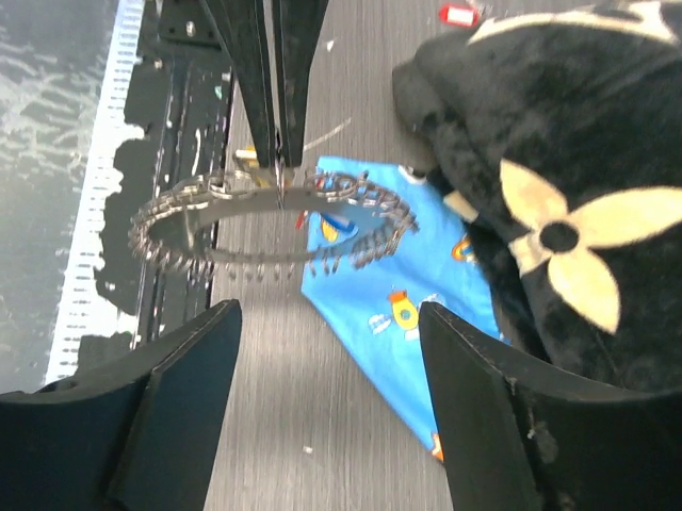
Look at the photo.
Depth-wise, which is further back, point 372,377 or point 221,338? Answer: Point 372,377.
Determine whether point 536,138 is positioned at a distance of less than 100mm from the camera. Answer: Nope.
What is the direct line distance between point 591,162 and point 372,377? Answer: 241mm.
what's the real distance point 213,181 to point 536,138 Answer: 251mm.
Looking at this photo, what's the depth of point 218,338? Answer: 124mm.
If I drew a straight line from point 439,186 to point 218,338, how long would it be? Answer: 327mm.
